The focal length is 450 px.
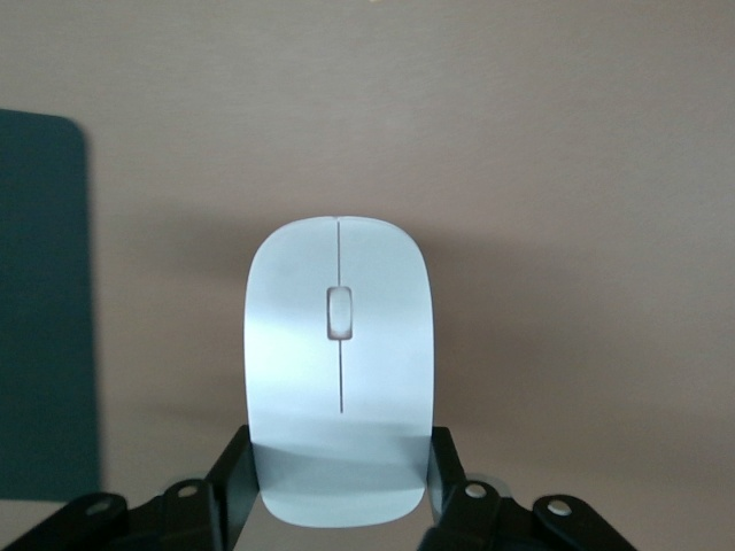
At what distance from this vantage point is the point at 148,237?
0.708ft

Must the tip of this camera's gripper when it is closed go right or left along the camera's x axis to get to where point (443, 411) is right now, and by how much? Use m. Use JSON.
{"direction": "right", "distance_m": 0.050}

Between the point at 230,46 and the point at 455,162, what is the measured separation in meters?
0.12

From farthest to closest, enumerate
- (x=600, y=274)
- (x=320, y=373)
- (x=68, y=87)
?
(x=600, y=274) > (x=68, y=87) > (x=320, y=373)

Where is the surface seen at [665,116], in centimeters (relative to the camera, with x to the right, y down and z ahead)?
(14.2, -7.9, 21.2)

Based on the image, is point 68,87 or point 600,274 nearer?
point 68,87

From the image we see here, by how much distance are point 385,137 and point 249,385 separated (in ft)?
0.43

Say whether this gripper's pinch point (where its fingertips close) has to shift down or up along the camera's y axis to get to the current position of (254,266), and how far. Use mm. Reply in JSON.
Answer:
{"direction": "up", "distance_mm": 66}

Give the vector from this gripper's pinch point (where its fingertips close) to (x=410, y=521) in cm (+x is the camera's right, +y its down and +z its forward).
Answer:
(3.4, 8.1, 9.8)

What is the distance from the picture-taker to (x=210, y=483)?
0.12 metres

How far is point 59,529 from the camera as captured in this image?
0.10m

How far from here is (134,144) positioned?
0.20 m

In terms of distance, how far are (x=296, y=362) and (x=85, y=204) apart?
151 millimetres

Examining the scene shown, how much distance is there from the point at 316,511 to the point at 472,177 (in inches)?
6.28

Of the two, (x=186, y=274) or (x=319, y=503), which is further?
(x=186, y=274)

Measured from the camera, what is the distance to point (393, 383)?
0.14 metres

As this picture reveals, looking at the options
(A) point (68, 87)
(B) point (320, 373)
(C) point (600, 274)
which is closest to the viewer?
(B) point (320, 373)

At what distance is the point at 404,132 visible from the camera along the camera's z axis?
0.21 m

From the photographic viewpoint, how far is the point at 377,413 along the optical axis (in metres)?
0.14

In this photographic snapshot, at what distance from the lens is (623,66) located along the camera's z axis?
20.6 cm

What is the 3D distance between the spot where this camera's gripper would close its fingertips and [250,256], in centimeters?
10.5

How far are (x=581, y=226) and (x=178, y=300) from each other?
0.21 meters

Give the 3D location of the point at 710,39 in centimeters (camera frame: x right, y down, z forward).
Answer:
(15.7, -11.1, 20.5)

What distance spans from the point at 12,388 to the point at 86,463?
56 mm

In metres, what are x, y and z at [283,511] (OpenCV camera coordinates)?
(-0.030, 0.078, 0.150)

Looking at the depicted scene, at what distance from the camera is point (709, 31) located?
0.669 feet

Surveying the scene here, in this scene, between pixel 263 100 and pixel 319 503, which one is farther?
pixel 263 100
